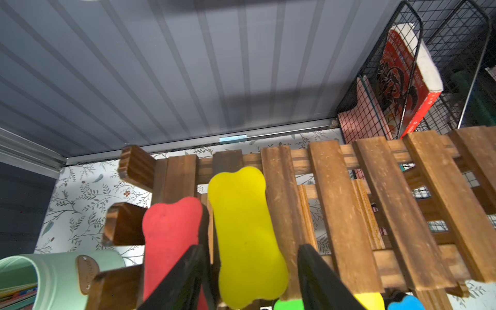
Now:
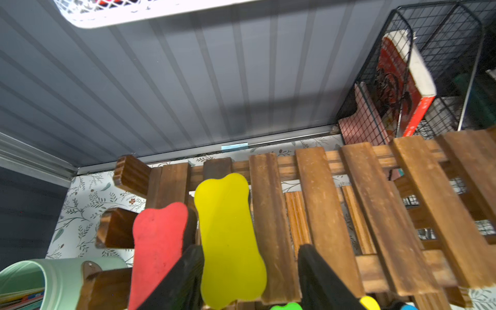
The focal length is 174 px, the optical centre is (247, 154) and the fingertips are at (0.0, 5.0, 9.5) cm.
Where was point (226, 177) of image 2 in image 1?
[241, 171]
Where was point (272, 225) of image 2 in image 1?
[287, 221]
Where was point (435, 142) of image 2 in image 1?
[447, 138]
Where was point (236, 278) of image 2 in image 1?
[257, 277]
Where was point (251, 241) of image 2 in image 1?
[270, 237]
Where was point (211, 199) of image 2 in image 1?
[227, 193]
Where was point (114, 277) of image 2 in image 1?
[122, 276]
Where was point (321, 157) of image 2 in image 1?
[336, 151]
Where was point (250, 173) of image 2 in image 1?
[263, 167]
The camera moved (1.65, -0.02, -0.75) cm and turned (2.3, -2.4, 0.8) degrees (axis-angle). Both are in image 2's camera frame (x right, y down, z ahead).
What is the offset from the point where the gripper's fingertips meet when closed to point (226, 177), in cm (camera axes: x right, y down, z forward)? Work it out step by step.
Match in image 1: (241, 171)
Lens distortion: small
With the camera's turn undone = (241, 171) rotated by (-2.3, 2.4, -0.8) degrees = (249, 178)
Parallax in x = 249 - 226 = 23 px
Pixels from centre = 249 - 247 = 2 px
Depth = (focal length * move right - pixels from centre * move ahead) / parallax = (174 * 1.65 - 2 * (-0.75)) / 23 = (287.1 - (-1.5)) / 23 = 288.6 / 23 = 12.5 cm
Right of the camera = (x - centre x) * depth / focal length = (226 - 247) * 12.5 / 174 = -1.5 cm
Down from the camera = (y - centre y) * depth / focal length = (177 - 154) * 12.5 / 174 = 1.7 cm
Offset = (right, down, depth) - fingertips = (-1.5, 1.7, 12.5) - (0.0, 5.0, 9.5) = (-1.5, -3.3, 3.0) cm
If I closed now, would that point be between the fingertips? no
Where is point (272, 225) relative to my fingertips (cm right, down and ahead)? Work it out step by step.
Match in image 1: (287, 221)
Lens distortion: small
With the camera's turn undone = (287, 221) rotated by (-2.3, 2.4, -0.8) degrees = (296, 229)
Parallax in x = 296 - 272 = 24 px
Pixels from centre = 296 - 247 = 49 px
Depth = (focal length * move right - pixels from centre * move ahead) / parallax = (174 * 1.65 - 49 * (-0.75)) / 24 = (287.1 - (-36.75)) / 24 = 323.85 / 24 = 13.5 cm
Right of the camera: about 1.9 cm
Down from the camera: about 5.2 cm
Offset = (right, down, depth) - fingertips = (1.9, 5.2, 13.5) - (0.0, 5.0, 9.5) = (1.9, 0.2, 4.0) cm
If I closed now, would that point be between the fingertips? no
